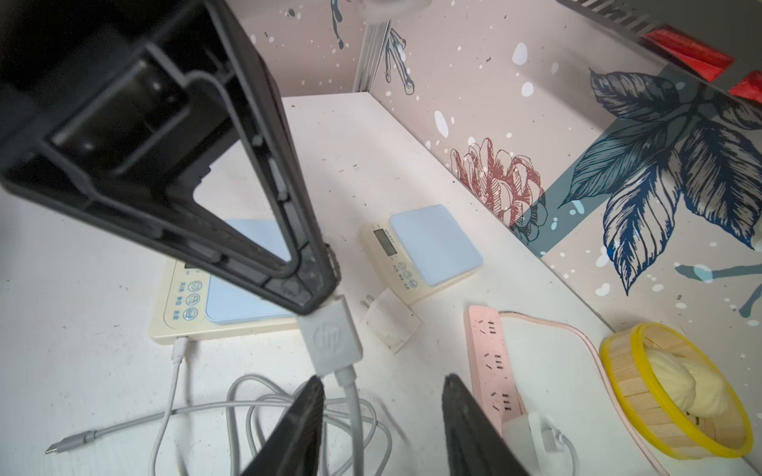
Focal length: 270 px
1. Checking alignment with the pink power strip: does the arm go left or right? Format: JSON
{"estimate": "right"}
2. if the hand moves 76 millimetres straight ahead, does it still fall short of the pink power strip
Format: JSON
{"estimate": true}
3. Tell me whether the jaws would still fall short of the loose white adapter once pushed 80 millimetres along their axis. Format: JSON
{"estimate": true}
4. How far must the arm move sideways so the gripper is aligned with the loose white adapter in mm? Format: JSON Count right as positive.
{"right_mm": 9}
